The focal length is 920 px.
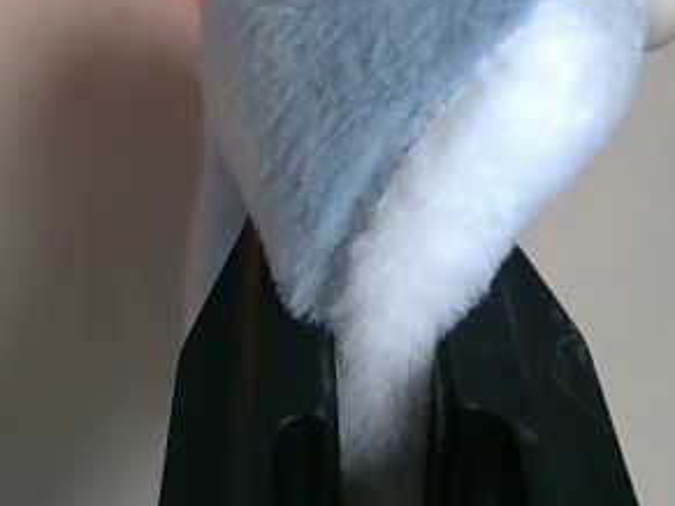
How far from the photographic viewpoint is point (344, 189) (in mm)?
87

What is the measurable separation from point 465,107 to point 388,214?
1.3 cm

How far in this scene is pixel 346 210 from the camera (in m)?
0.087

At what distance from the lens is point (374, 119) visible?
0.285 feet

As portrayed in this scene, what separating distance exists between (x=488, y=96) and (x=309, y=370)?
0.031m

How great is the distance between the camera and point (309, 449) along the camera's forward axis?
3.13 inches

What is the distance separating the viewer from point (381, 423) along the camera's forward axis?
0.087 metres

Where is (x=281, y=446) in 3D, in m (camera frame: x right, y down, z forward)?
(-0.005, 0.016, 0.078)

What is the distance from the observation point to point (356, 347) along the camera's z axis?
0.285 ft

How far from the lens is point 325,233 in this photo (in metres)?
0.088

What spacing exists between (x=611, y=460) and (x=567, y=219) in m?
0.163

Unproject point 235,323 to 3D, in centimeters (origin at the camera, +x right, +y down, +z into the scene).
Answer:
(-1.0, 0.7, 8.9)

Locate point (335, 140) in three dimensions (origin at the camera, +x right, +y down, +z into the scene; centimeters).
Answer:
(0.0, -1.1, 8.8)

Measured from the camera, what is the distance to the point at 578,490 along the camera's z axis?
2.88 inches

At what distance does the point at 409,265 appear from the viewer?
0.286ft

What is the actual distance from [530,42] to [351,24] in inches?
0.69
